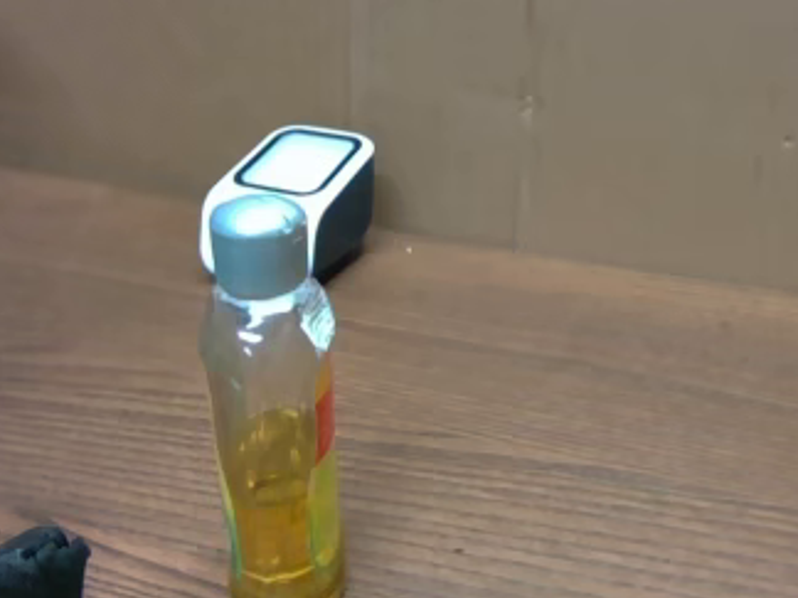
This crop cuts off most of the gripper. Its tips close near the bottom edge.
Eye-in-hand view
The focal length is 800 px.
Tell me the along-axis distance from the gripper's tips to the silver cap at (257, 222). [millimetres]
166 millimetres
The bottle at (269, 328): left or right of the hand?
left
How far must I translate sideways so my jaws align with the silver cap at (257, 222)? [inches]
left: 3.1 inches
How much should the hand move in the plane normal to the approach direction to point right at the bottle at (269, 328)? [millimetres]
left: 79 millimetres, down: 53 millimetres
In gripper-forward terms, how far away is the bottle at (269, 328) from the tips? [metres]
0.160 metres
